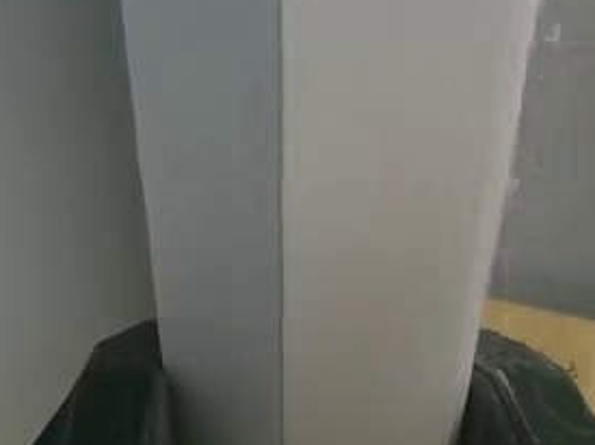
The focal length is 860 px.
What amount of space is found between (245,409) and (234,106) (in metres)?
0.028

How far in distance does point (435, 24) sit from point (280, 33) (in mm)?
11

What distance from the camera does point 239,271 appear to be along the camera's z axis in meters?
0.070

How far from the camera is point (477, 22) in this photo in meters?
0.064

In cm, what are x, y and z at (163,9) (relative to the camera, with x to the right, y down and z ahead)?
(-1.0, -1.6, 6.3)

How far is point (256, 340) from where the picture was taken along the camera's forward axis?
0.237ft

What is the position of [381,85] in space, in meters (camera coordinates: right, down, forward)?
(0.006, -0.010, 0.065)

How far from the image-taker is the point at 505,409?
7.4 cm

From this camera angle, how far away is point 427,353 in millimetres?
73

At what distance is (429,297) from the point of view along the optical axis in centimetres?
7.0

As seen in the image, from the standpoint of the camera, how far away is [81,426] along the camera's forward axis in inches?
2.80

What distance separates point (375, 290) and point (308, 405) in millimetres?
13

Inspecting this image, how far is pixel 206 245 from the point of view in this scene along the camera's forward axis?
70mm

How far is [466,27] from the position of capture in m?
0.064

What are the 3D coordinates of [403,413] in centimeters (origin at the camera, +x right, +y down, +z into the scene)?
(0.9, 1.7, 7.6)

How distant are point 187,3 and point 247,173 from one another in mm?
13

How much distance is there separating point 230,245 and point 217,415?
1.8 centimetres
